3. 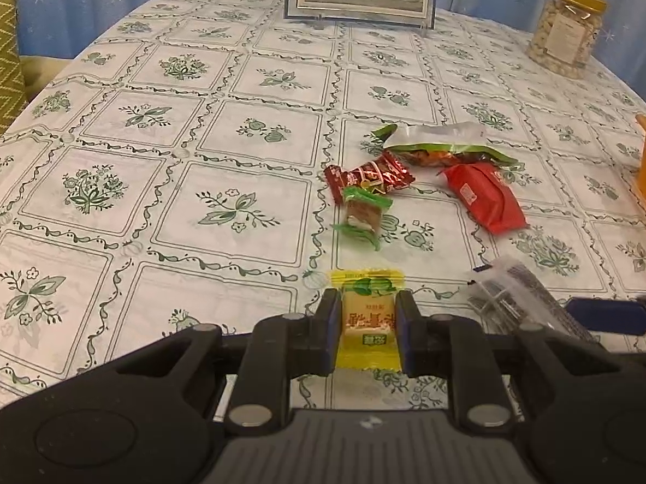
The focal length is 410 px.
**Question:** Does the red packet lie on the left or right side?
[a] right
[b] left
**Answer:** [a] right

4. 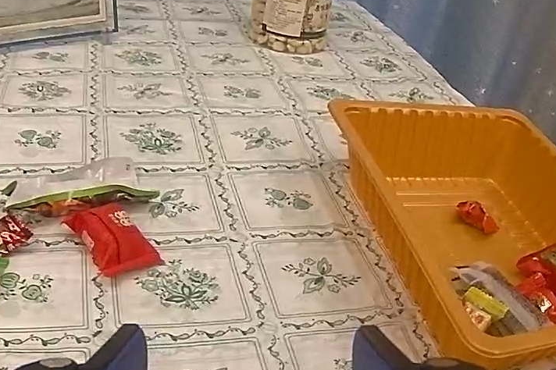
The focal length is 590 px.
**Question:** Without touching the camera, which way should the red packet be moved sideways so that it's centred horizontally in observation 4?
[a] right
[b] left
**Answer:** [a] right

